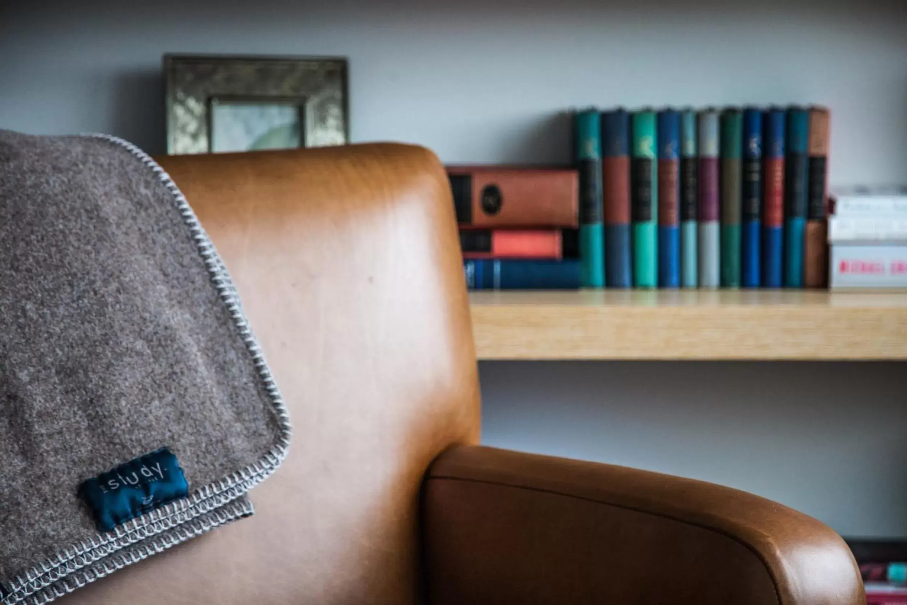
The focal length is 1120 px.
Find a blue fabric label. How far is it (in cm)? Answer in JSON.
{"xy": [134, 488], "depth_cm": 81.1}
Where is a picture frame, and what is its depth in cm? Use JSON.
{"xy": [254, 103], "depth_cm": 134.4}
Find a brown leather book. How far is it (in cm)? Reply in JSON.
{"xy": [817, 203], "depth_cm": 129.9}
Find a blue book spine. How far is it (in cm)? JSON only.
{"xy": [795, 194], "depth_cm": 129.5}
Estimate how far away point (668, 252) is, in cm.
130.7
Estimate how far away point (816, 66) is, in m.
1.414
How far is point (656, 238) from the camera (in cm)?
131.0
